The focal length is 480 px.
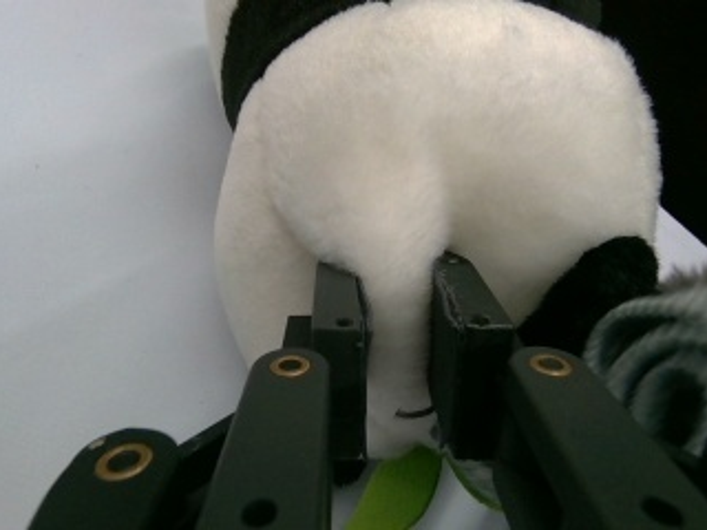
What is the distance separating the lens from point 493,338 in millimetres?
75

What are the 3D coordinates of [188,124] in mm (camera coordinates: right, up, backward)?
(-77, 66, -224)

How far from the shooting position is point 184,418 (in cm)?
15.2

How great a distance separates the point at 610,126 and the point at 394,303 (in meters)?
0.063

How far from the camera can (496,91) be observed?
112 mm

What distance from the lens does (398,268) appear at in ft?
0.316

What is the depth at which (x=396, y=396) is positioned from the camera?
0.110 meters

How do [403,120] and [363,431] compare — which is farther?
[403,120]

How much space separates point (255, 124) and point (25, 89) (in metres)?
0.146

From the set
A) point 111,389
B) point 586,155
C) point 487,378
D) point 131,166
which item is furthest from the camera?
point 131,166

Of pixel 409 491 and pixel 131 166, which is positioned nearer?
pixel 409 491

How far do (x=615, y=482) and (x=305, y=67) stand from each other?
0.099 meters

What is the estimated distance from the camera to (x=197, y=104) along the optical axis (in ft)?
0.764

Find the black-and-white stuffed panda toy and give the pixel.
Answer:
(434, 166)

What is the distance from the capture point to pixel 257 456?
53 mm

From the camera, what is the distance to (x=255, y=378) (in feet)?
0.220

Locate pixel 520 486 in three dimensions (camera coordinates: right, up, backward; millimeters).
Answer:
(24, -32, -69)
